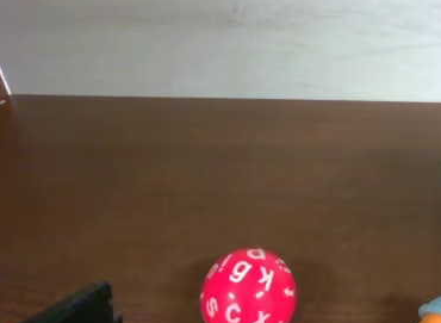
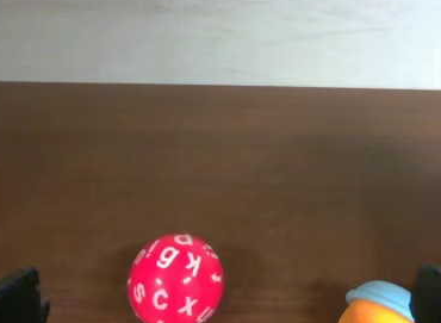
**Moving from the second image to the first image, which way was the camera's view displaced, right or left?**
Left

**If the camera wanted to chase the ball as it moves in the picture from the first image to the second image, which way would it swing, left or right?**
Left

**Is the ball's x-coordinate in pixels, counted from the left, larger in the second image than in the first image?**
No

